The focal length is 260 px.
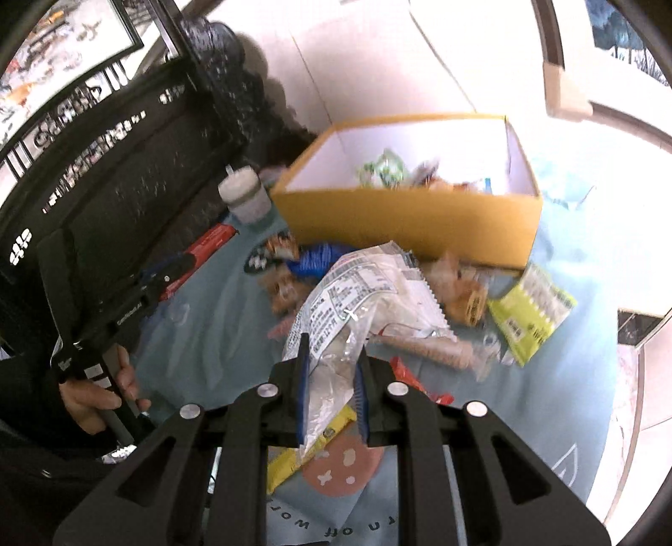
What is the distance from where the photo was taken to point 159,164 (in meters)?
0.400

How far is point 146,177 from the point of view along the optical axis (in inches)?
15.07

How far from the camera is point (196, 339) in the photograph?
14.77 inches

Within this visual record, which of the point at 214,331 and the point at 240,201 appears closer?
the point at 214,331

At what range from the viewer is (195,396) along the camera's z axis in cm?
30.4

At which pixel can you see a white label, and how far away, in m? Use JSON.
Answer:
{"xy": [357, 298], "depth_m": 0.120}

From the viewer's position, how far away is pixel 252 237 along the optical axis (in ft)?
1.641

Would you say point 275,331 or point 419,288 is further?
point 275,331

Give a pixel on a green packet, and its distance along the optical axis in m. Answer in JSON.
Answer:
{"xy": [530, 309], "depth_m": 0.216}

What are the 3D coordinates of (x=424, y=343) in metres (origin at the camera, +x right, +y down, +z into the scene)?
(0.087, 0.068, 0.236)

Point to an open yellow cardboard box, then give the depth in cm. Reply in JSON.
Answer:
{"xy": [412, 214], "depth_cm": 25.9}

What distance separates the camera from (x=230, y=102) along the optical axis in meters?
0.472

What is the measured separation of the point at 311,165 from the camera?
39.4 cm

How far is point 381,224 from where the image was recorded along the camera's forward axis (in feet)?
0.953

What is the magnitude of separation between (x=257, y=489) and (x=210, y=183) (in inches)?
23.51

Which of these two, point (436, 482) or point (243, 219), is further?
point (243, 219)

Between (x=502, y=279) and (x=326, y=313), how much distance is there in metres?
0.248

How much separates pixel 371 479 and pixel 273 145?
643 millimetres

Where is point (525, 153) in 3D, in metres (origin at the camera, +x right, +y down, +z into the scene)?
(0.215, -0.135, 0.213)

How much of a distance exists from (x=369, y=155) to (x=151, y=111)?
462 millimetres

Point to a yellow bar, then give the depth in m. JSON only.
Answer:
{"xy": [285, 469], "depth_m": 0.204}
